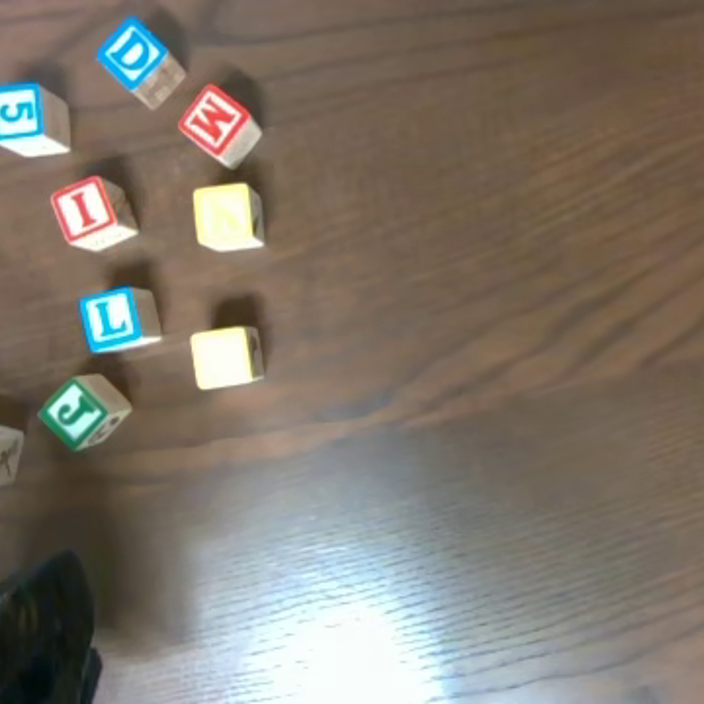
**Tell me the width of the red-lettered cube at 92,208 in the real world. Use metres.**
~0.039 metres

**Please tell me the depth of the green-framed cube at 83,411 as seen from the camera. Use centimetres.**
~35.1 centimetres

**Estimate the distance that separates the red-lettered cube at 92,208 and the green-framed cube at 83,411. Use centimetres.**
~11.3 centimetres

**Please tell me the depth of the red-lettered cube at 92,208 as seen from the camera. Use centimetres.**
~34.8 centimetres

